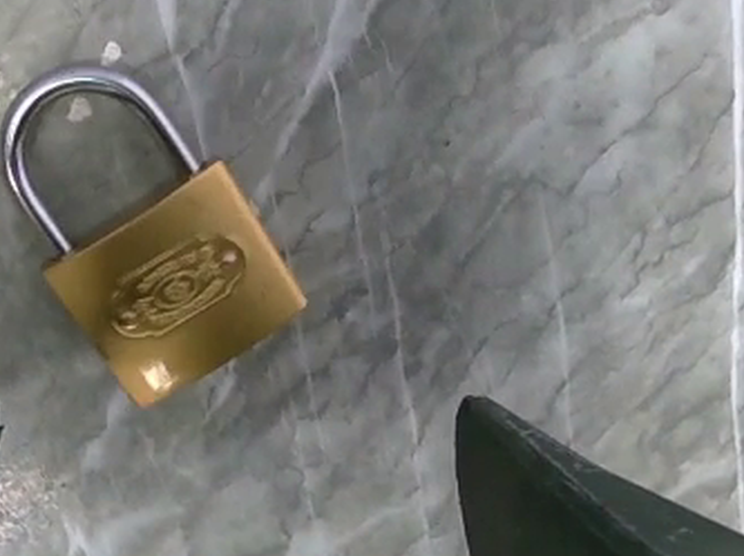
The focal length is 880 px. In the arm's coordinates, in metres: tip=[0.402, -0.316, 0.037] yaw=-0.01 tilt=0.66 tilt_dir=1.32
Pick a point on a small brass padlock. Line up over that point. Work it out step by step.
Small brass padlock: pixel (168, 286)
Where the gripper would land: (208, 373)
Offset right in the picture ≈ -0.008 m
Offset up in the picture ≈ 0.020 m
Picture right, in the arm's axes = (cos(yaw), sin(yaw)) = (cos(-0.01), sin(-0.01)) = (1.000, -0.010)
Picture up, in the arm's axes = (-sin(yaw), cos(yaw)) = (0.010, 1.000)
Move = offset right × picture right + offset up × picture up = -0.008 × (1.000, -0.010) + 0.020 × (0.010, 1.000) = (-0.008, 0.020) m
Goal = tip + move = (0.402, -0.316) + (-0.008, 0.020) = (0.394, -0.296) m
Distance to move = √((-0.008)² + 0.020²) = 0.022 m
Lined up to begin with (within 0.02 m)? 0.022 ≥ 0.02, so no
